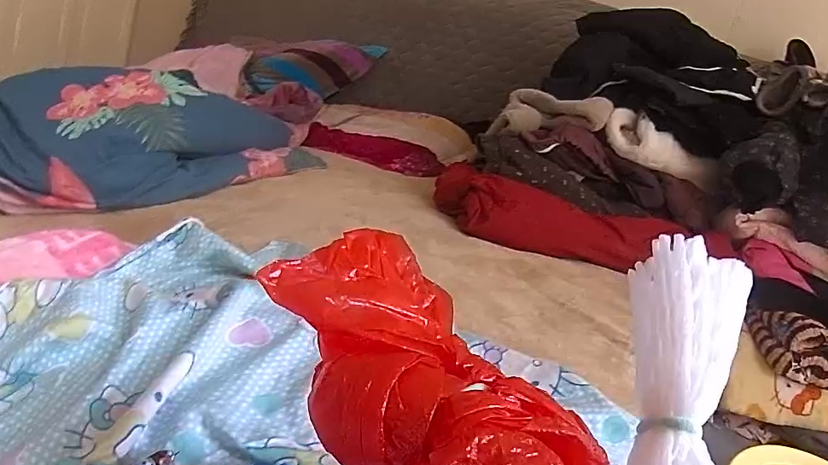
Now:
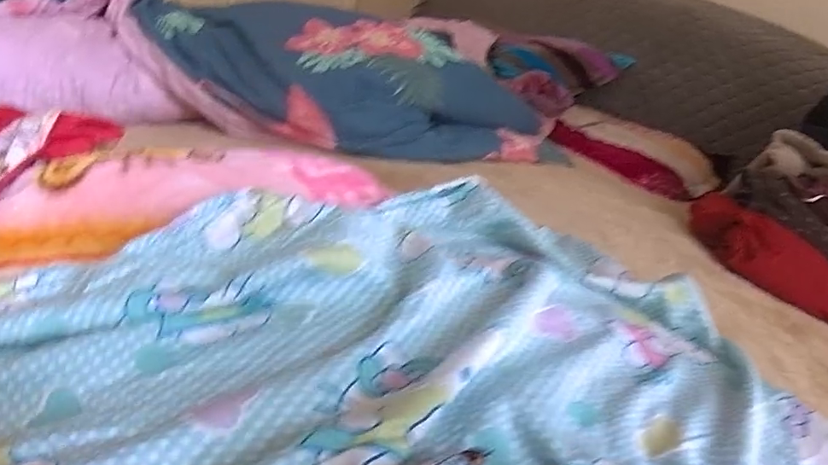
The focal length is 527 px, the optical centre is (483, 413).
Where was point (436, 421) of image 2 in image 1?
[139, 437]
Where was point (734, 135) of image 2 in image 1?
[489, 100]
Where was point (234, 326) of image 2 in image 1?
[9, 400]
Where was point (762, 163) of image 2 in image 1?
[500, 125]
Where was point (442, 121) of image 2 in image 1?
[189, 158]
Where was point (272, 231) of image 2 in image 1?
[28, 314]
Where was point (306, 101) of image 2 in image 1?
[64, 170]
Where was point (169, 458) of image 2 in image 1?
out of view
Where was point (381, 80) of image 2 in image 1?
[128, 133]
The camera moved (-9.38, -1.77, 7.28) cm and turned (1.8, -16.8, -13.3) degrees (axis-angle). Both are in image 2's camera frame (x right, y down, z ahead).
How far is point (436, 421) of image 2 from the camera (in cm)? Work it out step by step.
In image 1: (139, 437)
Lens distortion: too large to triangulate
Depth ≈ 22.5 cm
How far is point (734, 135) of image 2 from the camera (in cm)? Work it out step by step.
In image 1: (489, 100)
Lens distortion: too large to triangulate
Depth ≈ 118.0 cm
